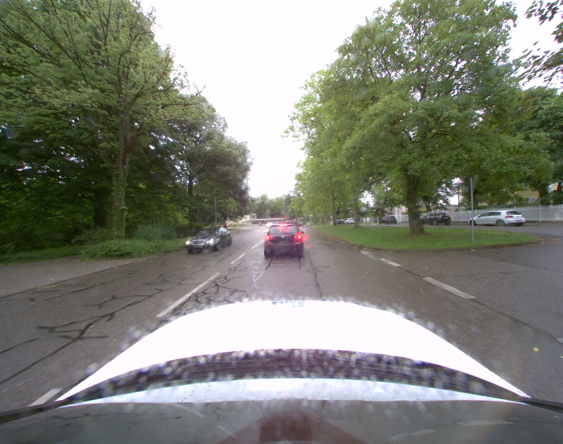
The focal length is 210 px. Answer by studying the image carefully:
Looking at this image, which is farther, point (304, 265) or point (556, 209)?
point (556, 209)

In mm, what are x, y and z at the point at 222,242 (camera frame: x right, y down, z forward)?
(-3765, 1280, 12704)

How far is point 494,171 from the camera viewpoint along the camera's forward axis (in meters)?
8.70

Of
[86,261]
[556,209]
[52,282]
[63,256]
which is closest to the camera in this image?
[52,282]

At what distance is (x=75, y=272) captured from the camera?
25.0 feet

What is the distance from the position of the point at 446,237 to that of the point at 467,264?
6276 mm

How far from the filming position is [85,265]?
8.78 m

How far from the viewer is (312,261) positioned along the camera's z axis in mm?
8185

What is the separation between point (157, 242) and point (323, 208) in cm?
3822

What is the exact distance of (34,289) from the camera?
5564mm

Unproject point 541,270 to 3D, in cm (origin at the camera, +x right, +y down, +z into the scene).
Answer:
(659, 125, 543)

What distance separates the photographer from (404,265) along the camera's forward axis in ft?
22.8

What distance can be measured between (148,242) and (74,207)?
14.4 ft

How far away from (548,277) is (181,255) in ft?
43.0

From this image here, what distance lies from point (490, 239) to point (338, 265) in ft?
26.8

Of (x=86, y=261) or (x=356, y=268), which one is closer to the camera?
(x=356, y=268)

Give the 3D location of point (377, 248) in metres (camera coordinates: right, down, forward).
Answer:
(4.90, 1.44, 11.20)

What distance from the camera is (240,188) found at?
19817 millimetres

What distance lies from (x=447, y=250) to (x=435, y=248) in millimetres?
454

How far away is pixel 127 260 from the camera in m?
10.2

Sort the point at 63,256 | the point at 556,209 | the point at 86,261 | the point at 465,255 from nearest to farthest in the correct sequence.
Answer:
the point at 465,255 → the point at 86,261 → the point at 63,256 → the point at 556,209

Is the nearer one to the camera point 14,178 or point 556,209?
point 14,178

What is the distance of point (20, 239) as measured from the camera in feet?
50.2
